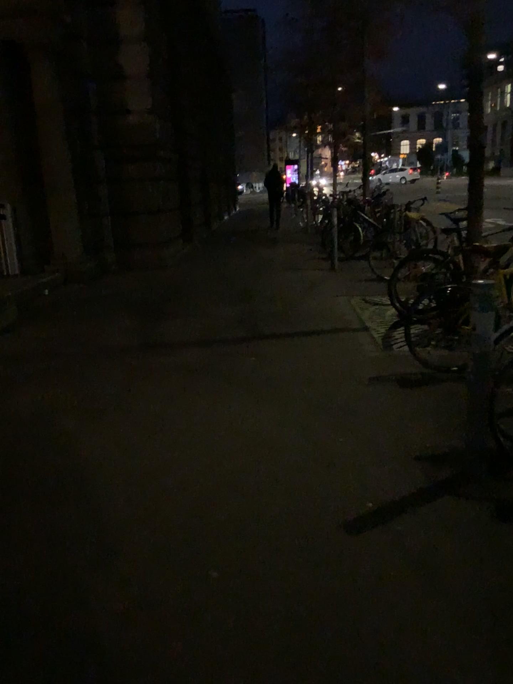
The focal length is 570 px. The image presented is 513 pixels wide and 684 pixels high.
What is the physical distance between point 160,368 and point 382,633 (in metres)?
2.85

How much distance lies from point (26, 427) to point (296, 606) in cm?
213

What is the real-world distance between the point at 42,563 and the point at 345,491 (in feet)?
4.37

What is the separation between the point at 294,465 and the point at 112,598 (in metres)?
1.17

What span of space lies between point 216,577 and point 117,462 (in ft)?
3.49

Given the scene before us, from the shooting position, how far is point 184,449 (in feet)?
10.1

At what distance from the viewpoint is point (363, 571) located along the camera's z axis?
210cm

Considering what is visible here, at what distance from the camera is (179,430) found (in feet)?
10.8

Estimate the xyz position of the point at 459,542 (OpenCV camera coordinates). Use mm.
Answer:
(814, 829, 2256)

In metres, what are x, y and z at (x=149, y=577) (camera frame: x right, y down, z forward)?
(-0.39, 0.90, 2.10)

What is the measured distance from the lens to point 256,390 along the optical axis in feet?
12.8

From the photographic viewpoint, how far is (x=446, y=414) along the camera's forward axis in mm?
3500

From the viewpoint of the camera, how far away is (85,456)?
3027 mm

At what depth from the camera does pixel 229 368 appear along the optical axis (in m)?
4.31

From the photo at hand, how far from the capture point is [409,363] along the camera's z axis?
443 cm

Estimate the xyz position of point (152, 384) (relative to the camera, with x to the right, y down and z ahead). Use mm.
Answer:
(-732, 357, 4020)

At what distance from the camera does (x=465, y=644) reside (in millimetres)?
1776

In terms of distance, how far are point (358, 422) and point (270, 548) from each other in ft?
4.26
